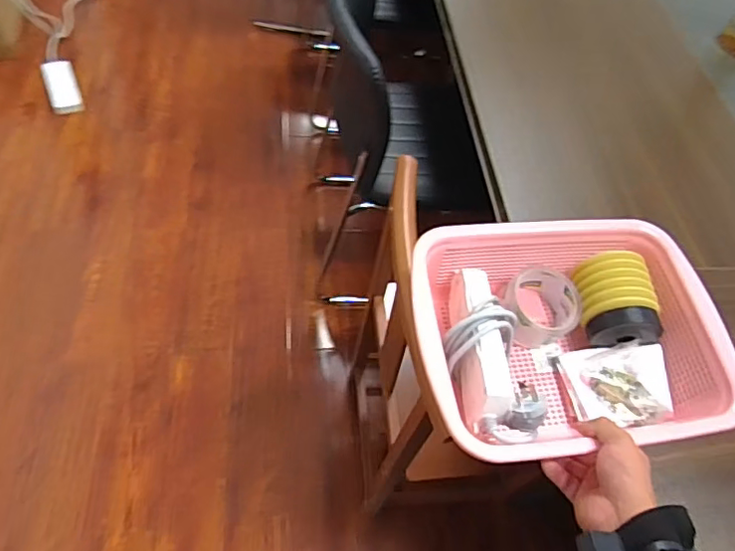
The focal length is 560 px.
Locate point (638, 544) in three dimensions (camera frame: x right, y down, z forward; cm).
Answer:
(21.7, 21.5, 44.5)

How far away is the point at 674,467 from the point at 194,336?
109.0 cm

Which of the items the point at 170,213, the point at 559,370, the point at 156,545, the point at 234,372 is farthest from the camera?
the point at 170,213

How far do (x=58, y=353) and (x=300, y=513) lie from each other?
667 millimetres

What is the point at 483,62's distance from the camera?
43.96 inches

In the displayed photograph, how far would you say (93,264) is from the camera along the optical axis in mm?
1491

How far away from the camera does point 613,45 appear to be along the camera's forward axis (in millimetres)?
1211

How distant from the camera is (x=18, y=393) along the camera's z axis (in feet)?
4.266

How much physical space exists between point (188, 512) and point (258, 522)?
0.474 ft

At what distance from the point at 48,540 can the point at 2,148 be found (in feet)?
3.506

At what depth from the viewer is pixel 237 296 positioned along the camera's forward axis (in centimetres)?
149.0

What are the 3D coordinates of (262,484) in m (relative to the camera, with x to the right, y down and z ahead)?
(-0.228, 0.456, 1.271)

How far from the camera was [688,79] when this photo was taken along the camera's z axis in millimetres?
1126

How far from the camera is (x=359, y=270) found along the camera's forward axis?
1.494 m

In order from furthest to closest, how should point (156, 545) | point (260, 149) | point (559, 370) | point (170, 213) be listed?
point (260, 149) → point (170, 213) → point (156, 545) → point (559, 370)

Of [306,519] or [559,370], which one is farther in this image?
[306,519]

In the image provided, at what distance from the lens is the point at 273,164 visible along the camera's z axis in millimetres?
1754

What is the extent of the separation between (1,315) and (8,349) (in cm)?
9.3

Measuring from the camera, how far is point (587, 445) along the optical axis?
0.526m

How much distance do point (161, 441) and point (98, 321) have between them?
0.342m

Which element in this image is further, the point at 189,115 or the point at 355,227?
the point at 189,115

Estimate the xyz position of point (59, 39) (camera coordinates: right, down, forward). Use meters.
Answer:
(-0.985, -0.761, 1.852)

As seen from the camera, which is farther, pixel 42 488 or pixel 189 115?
pixel 189 115
